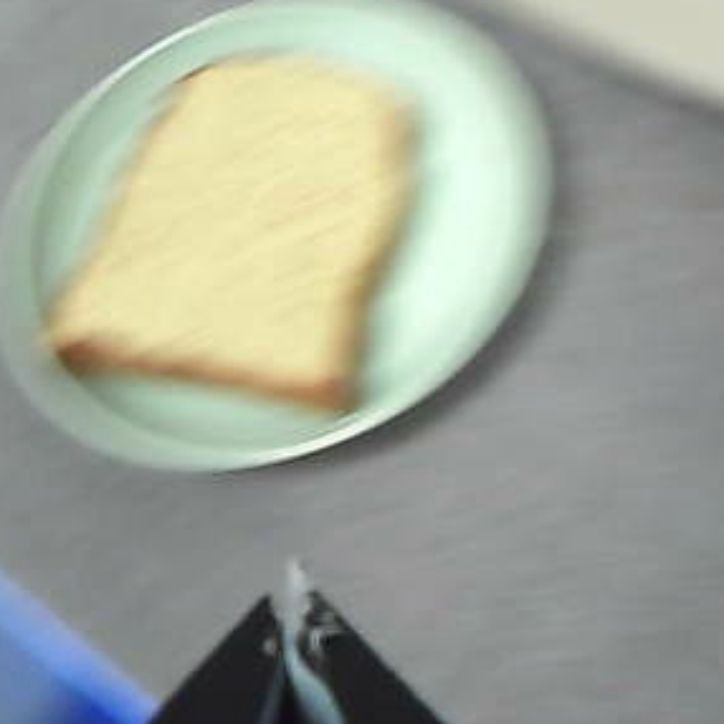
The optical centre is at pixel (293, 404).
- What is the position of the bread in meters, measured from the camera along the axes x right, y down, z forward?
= (-0.015, -0.069, 0.425)
